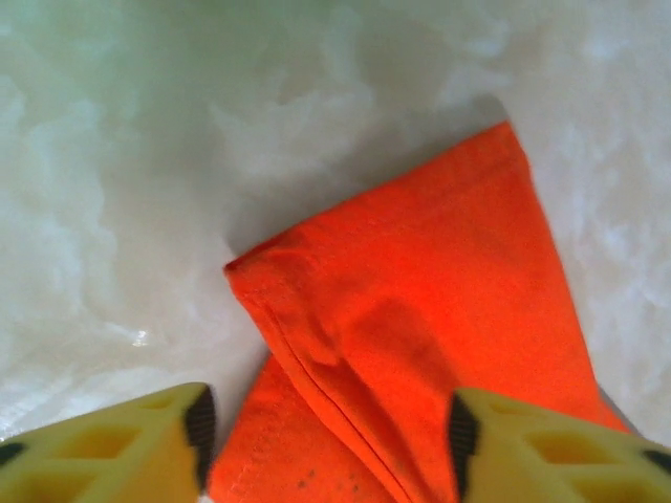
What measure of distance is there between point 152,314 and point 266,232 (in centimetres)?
4.7

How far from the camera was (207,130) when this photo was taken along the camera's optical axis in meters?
0.132

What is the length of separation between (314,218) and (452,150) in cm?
6.0

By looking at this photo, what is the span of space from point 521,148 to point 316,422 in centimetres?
13.4

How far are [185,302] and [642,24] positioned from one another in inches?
9.04

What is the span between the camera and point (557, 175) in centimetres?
18.4

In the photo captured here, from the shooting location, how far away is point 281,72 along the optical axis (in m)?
0.137

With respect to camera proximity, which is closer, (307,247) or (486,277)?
(307,247)

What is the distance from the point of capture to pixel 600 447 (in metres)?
0.066

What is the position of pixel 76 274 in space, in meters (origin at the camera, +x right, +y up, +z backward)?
(-0.078, -0.006, -0.127)

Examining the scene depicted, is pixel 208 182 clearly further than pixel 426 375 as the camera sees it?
No

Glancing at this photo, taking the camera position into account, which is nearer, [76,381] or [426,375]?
[76,381]

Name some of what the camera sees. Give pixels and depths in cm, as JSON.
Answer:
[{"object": "shirt", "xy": [418, 313], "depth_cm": 16.1}]

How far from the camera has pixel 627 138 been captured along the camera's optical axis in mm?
195

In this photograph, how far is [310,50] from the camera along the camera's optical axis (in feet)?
0.454

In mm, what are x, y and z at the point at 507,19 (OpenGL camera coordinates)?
(71, 93, -161)

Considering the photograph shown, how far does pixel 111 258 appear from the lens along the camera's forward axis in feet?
0.424

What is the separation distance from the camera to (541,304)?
181 millimetres
